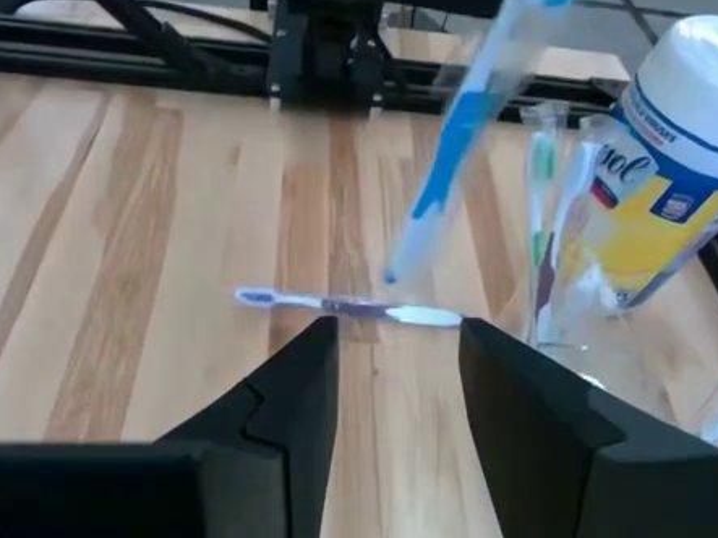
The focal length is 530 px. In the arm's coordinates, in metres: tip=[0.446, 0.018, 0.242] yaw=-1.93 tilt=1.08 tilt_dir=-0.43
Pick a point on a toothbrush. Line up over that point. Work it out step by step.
Toothbrush: at (255, 295)
Where the gripper would land: below the image
Offset right in the image: about -0.051 m
Offset up in the image: about 0.179 m
Image right, in the arm's axes = (cos(yaw), sin(yaw)) = (cos(-1.93), sin(-1.93)) = (-0.352, -0.936)
Image up, in the arm's axes = (-sin(yaw), cos(yaw)) = (0.936, -0.352)
Move = offset right * image right + offset up * image up = -0.051 * (-0.352, -0.936) + 0.179 * (0.936, -0.352) = (0.185, -0.015) m
Goal = tip + move = (0.446, 0.018) + (0.185, -0.015) = (0.631, 0.003) m
Length of the move = sqrt(0.185^2 + (-0.015)^2) = 0.186 m
Lined up already (within 0.02 m)? 0.186 >= 0.02, so no
